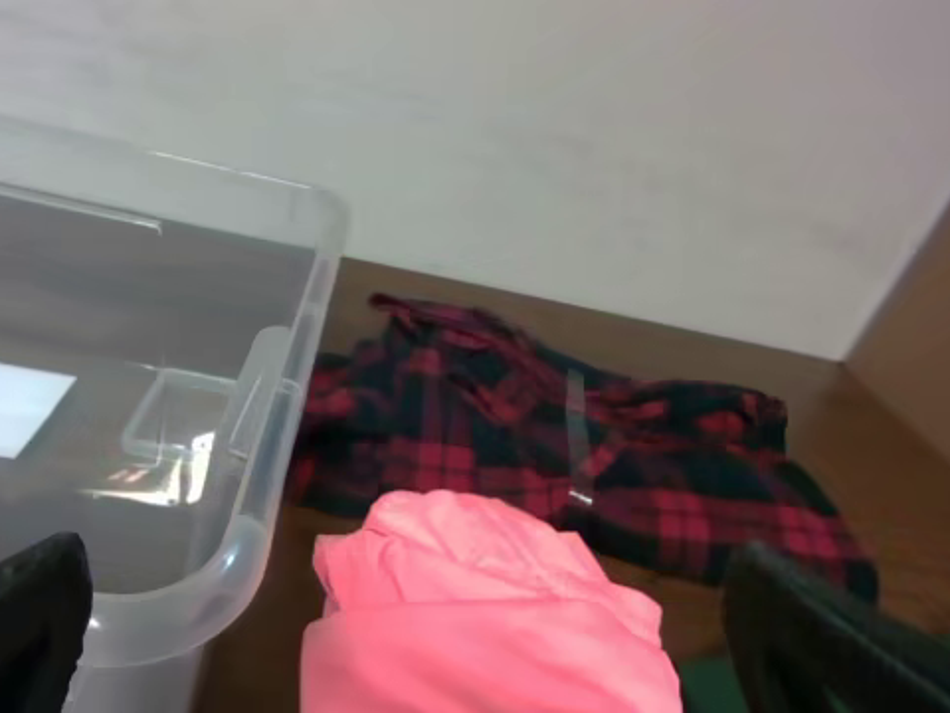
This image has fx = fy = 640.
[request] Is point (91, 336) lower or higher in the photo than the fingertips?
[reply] In the photo, point (91, 336) appears higher than the fingertips.
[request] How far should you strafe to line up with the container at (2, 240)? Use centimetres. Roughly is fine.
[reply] My estimate is 22cm to the left.
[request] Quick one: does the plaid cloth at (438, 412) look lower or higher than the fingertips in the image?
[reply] The plaid cloth at (438, 412) is higher in the image.
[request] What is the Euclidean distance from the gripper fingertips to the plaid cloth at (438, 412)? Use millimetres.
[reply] It's 267mm.
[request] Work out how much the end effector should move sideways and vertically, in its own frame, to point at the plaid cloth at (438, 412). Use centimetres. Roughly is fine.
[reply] It's 2cm to the right and 11cm down.
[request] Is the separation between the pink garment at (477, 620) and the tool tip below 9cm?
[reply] no
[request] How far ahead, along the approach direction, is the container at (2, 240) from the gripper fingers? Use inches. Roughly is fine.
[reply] 11in in the pointing direction.
